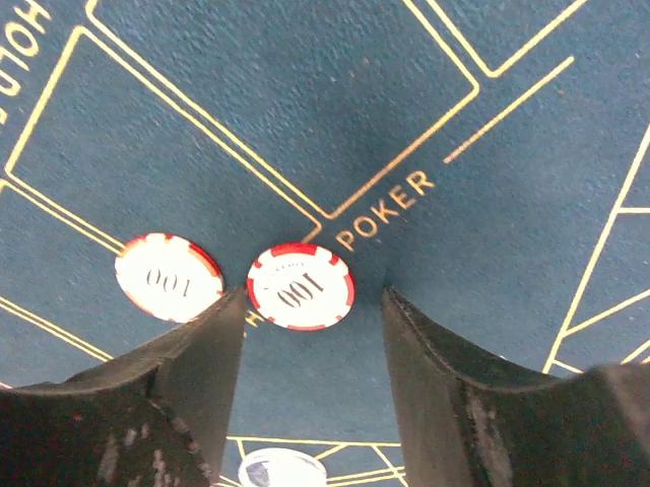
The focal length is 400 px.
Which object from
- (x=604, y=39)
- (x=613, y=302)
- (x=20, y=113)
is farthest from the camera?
(x=613, y=302)

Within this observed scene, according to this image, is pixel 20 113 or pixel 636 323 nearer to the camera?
pixel 20 113

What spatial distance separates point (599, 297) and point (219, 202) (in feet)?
0.47

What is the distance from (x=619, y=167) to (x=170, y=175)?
0.14 meters

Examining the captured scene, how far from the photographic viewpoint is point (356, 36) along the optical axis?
0.10 m

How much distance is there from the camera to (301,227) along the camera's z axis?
137 mm

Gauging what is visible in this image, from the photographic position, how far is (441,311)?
155 millimetres

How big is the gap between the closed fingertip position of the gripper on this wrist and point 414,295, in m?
0.04

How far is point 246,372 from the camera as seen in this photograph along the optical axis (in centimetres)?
18.3

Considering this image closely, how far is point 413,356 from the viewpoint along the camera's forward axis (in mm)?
90

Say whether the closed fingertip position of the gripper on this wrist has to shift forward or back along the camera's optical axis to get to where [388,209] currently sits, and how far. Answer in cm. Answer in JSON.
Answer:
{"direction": "back", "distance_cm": 1.8}

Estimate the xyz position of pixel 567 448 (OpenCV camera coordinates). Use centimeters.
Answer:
(2.3, 1.9, 3.7)

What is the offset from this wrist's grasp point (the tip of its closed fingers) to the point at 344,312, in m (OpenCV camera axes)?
(0.012, 0.006, 0.003)

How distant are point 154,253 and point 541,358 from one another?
0.527ft

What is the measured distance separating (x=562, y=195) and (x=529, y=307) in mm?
48

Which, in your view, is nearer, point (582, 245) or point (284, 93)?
point (284, 93)

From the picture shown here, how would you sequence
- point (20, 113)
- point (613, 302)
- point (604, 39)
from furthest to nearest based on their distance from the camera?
point (613, 302) > point (20, 113) > point (604, 39)

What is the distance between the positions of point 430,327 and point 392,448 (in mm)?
141

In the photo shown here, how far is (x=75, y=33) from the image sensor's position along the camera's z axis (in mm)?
106

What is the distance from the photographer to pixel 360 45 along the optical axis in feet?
0.34

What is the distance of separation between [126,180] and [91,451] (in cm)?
9.6

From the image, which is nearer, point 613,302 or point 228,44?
point 228,44

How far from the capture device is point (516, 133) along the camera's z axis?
0.12 m

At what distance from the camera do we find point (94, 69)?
0.11m

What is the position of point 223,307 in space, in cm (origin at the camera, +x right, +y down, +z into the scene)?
(-3.2, 1.9, 12.3)

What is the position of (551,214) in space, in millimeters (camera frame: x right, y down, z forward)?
(73, -10, 128)

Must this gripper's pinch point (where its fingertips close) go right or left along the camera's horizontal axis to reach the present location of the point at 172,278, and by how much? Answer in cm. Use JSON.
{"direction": "left", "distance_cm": 5.3}
